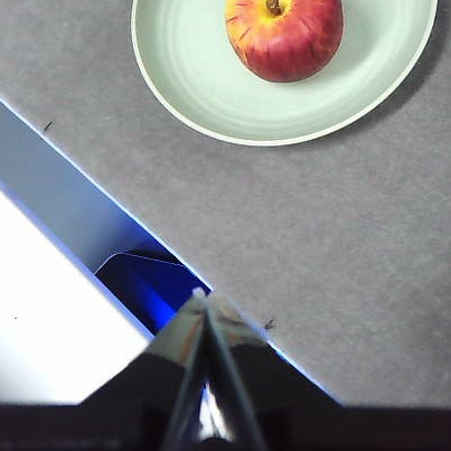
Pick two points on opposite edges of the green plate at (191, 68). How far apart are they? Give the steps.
Physical size ≈ 19.2 cm
Edge pixels: (133, 44), (425, 44)
Size in pixels = 425 - 133 = 292 px
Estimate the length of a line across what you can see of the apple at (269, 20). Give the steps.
Physical size ≈ 6.7 cm
Edge pixels: (226, 29), (340, 6)
Size in pixels = √((340 - 226)² + (29 - 6)²) = 116 px
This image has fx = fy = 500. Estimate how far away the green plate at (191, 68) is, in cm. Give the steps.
Distance from the camera = focal length × physical size / size in pixels = 500 × 19.2 / 292 = 32.9 cm
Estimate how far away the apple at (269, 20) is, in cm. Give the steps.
Distance from the camera = focal length × physical size / size in pixels = 500 × 6.7 / 116 = 28.9 cm
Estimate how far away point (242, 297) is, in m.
0.32
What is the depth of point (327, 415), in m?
0.06
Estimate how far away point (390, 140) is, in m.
0.32
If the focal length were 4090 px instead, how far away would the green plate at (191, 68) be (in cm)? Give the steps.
Distance from the camera = focal length × physical size / size in pixels = 4090 × 19.2 / 292 = 268.9 cm
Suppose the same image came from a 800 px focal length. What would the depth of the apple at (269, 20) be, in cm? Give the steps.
Distance from the camera = focal length × physical size / size in pixels = 800 × 6.7 / 116 = 46.2 cm
